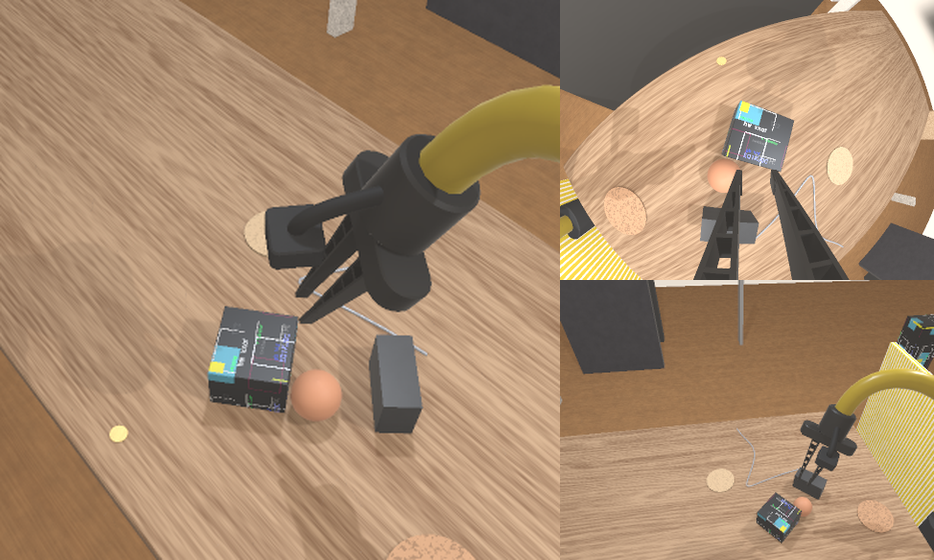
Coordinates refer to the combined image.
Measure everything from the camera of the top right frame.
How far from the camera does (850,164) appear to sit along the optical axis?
355 millimetres

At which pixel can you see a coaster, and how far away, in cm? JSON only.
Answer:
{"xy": [625, 210], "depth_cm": 24.2}

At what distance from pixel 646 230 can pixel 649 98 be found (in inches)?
10.12

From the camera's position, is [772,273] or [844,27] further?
[844,27]

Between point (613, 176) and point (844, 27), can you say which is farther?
point (844, 27)

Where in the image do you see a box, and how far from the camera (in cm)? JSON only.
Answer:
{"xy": [757, 136], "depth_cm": 24.6}

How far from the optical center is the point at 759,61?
320mm

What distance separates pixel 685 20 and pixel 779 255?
82.0 centimetres

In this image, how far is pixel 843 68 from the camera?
0.37 meters

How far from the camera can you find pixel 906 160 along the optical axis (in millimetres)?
443

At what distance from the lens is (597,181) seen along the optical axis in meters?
0.23

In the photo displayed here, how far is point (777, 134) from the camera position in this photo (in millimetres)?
252

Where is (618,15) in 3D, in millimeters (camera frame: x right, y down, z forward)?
(-361, -368, 275)

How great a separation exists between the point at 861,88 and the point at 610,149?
636 millimetres

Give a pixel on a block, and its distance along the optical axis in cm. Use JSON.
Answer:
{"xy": [745, 225], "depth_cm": 23.8}

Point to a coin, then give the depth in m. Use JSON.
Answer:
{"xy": [721, 61], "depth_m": 0.301}

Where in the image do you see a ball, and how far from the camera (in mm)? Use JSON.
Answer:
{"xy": [721, 174], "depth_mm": 238}

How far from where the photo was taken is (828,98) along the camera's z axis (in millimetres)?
353

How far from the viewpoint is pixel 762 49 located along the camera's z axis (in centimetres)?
32.3

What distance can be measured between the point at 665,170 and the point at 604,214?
0.19 meters

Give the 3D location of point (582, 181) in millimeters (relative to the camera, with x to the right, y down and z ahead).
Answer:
(-357, 82, 223)

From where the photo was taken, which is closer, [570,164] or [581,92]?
[570,164]
